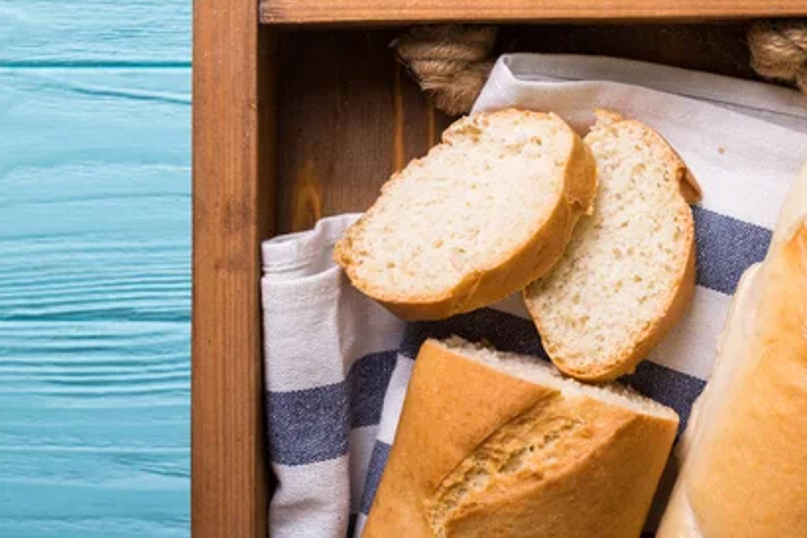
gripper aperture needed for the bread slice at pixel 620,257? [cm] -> 4.4 cm.
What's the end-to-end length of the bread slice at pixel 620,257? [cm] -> 8.8 cm.
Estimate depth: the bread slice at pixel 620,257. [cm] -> 53.3 cm.
